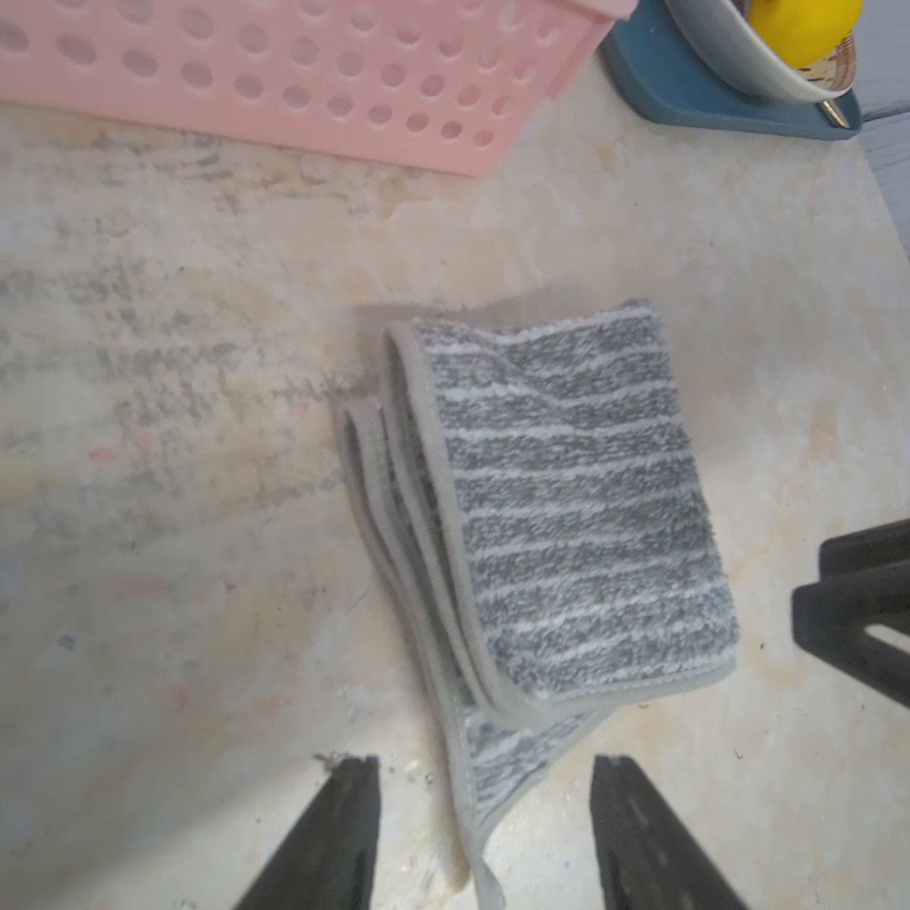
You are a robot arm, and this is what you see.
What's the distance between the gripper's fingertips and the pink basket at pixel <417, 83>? 7 in
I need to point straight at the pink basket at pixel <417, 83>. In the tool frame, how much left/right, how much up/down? 1 in to the left; 5 in up
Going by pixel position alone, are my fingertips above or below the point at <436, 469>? below
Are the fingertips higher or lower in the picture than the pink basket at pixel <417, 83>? lower
